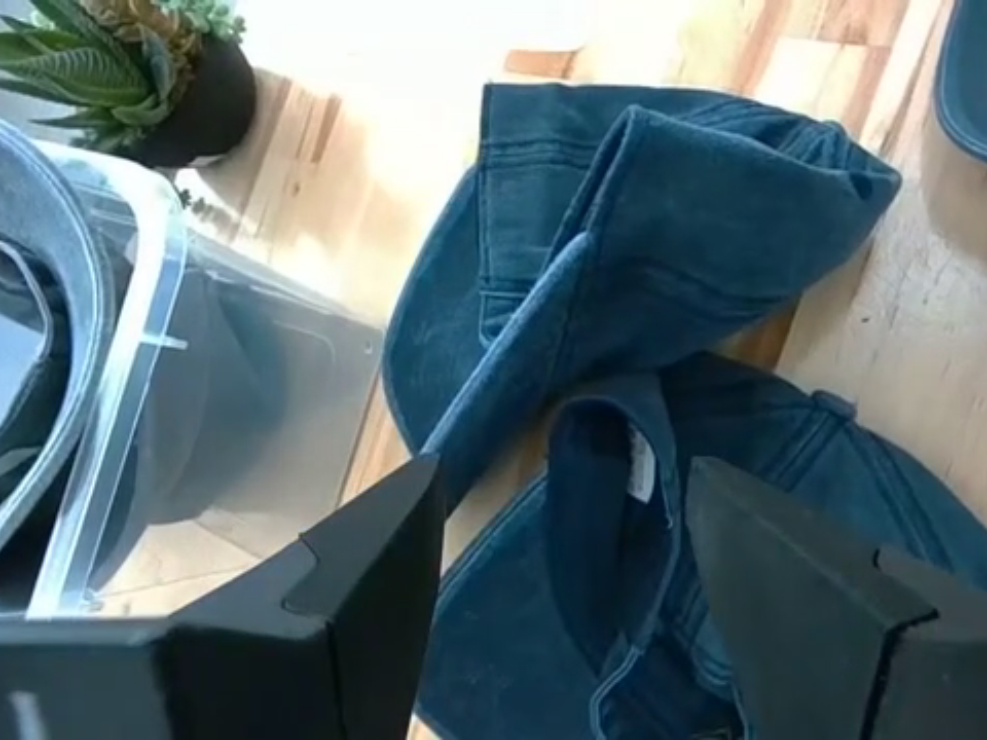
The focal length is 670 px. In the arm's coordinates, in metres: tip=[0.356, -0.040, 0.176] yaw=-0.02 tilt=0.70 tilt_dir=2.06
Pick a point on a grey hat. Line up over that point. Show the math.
Grey hat: pixel (35, 408)
Where the gripper would land: (708, 522)
Gap right in the image ≈ -0.240 m
Gap up in the image ≈ 0.044 m
Image right, in the arm's axes = (cos(yaw), sin(yaw)) = (cos(-0.02), sin(-0.02)) = (1.000, -0.020)
Image up, in the arm's axes = (-sin(yaw), cos(yaw)) = (0.020, 1.000)
Move = gap right × image right + gap up × image up = -0.240 × (1.000, -0.020) + 0.044 × (0.020, 1.000) = (-0.239, 0.049) m
Target = tip + move = (0.356, -0.040) + (-0.239, 0.049) = (0.117, 0.009) m
Length of the move = √((-0.239)² + 0.049²) = 0.244 m
Lined up before the move (within 0.02 m)? 0.244 ≥ 0.02, so no
